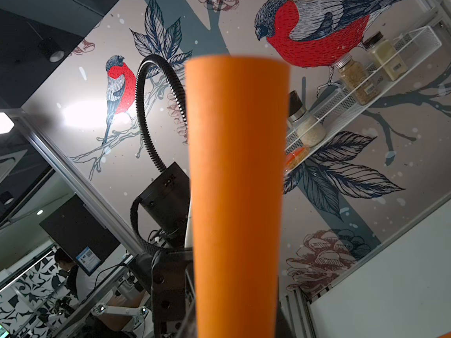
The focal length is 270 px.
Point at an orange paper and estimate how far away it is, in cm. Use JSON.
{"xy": [235, 175], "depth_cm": 5.4}
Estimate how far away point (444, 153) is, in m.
0.725
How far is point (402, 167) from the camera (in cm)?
73.9
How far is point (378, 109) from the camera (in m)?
0.722
